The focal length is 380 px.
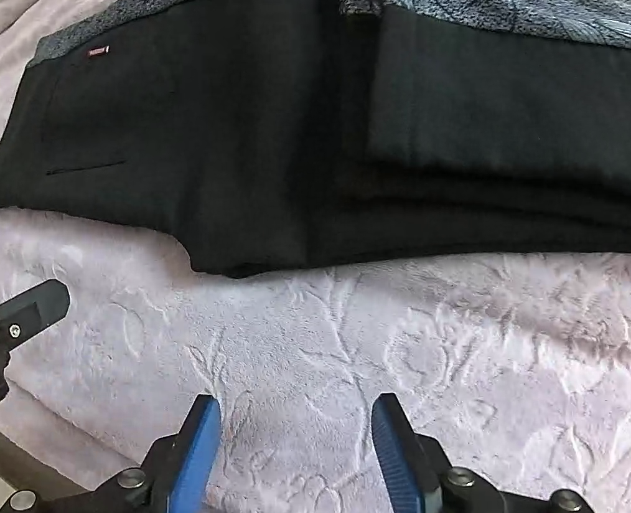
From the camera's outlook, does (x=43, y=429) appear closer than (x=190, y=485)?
No

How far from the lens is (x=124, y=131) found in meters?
0.218

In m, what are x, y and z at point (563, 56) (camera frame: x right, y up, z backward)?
(0.132, 0.111, -0.152)

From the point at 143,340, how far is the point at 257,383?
82 mm

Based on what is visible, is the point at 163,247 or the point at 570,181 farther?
the point at 163,247

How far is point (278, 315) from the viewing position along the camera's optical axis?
200 millimetres

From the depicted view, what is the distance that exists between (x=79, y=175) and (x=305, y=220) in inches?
6.87

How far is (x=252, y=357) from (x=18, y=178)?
0.922ft

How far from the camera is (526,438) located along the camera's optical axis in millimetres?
154

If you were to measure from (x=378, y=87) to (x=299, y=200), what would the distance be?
68 mm

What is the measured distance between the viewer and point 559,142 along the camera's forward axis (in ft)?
0.465

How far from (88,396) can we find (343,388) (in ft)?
0.596

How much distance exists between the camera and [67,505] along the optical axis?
0.058 m

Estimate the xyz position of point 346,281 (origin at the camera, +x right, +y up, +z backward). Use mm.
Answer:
(16, -13, -198)

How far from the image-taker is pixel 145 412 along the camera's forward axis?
0.676 feet

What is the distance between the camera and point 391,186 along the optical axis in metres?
0.170

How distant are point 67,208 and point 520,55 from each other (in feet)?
1.005

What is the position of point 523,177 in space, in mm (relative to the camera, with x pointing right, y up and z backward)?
(91, 37, -148)

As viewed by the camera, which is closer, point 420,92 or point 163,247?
point 420,92

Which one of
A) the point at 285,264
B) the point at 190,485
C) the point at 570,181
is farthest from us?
the point at 285,264

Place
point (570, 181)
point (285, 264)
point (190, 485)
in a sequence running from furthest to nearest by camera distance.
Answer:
point (285, 264), point (570, 181), point (190, 485)

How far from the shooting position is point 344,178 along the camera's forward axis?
0.176 metres

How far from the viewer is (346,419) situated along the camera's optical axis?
177mm
